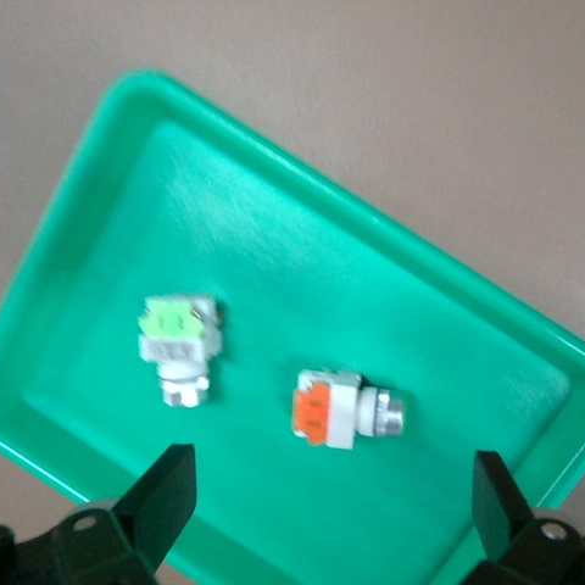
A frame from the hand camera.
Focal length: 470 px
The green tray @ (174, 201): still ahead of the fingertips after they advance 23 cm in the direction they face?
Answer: no
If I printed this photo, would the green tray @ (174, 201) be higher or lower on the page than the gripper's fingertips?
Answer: higher
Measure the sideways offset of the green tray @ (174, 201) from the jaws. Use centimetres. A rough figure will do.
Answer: left by 10 cm
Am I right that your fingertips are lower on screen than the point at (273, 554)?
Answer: no
